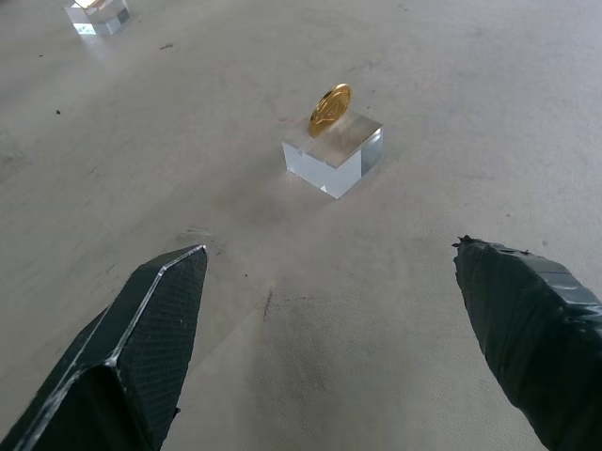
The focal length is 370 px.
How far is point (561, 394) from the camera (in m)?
0.063
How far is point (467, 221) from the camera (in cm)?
12.8
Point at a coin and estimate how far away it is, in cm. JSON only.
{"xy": [329, 110], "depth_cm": 14.6}
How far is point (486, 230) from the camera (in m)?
0.125
